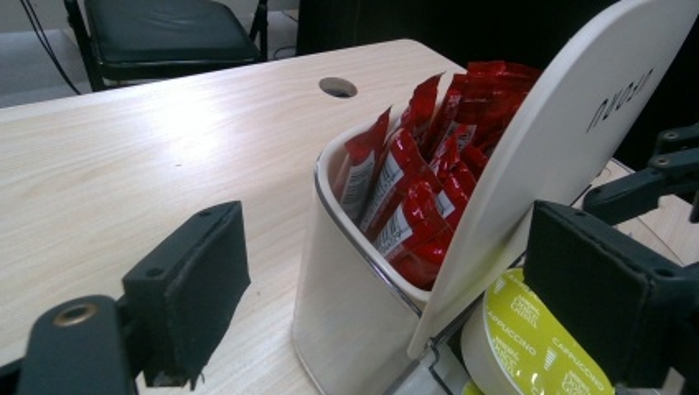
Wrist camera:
Range to point (226, 137), in mm? 340 millimetres
point (327, 236) further from lens than point (61, 247) no
I need to know: is point (165, 203) nearer the camera than point (360, 297) is? no
What distance is point (127, 74) from the camera at, in mm? 849 millimetres
how far point (226, 137) from point (61, 247)
Measure in mm. 158 millimetres
Estimate the distance from the camera to point (404, 259). Measure in mm. 108 millimetres
